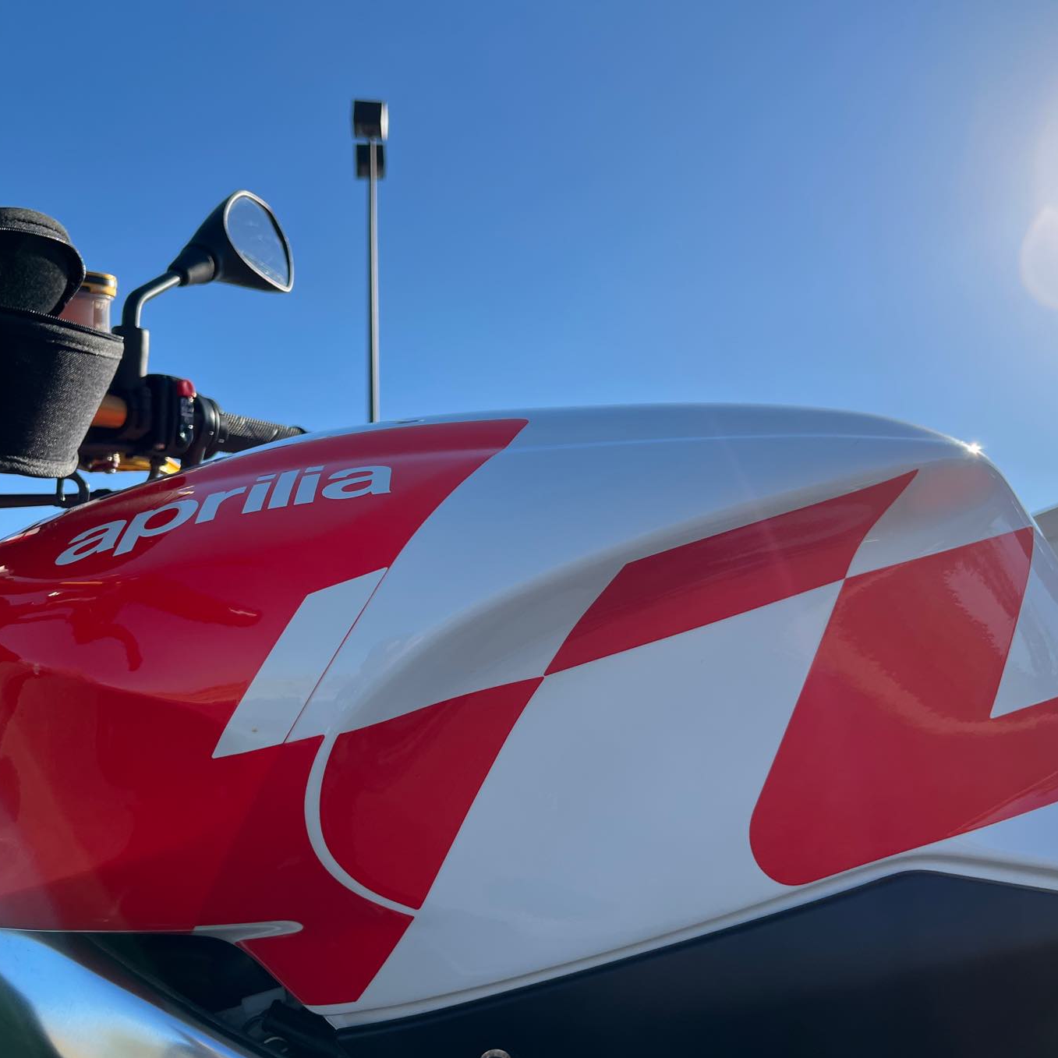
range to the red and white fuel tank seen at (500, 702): 54.8 centimetres
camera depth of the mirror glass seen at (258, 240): 90.4 centimetres
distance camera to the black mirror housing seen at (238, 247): 87.1 centimetres
